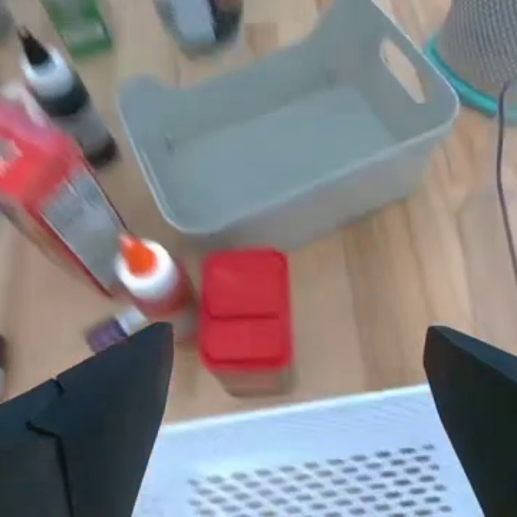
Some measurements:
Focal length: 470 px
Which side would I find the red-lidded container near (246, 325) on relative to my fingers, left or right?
left

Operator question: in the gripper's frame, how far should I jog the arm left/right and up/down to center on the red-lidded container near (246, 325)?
left: 0.8 inches, then down: 2.2 inches

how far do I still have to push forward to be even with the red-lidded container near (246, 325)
about 4.4 inches

